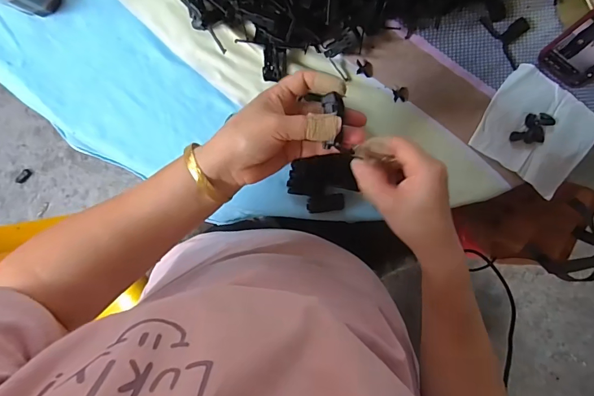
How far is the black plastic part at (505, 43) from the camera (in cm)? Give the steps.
Edge pixels: (481, 17), (516, 68)
True span: about 8.5 cm
Span in pixels = sqrt((516 - 481)^2 + (68 - 17)^2) = 62 px
Focal length: about 390 px
Distance = focal length * true span / span in pixels = 390 * 8.5 / 62 = 53.5 cm
